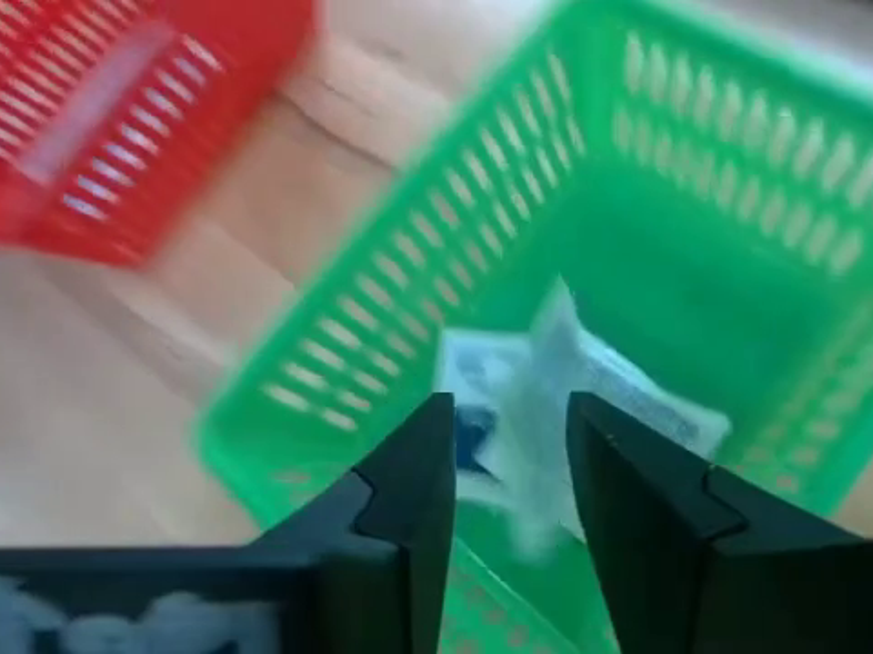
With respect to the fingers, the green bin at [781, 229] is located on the right.
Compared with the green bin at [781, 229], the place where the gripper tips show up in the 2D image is lower.
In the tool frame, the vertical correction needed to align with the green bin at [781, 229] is 2.4 cm up.
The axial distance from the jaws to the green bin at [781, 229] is 6.6 cm.
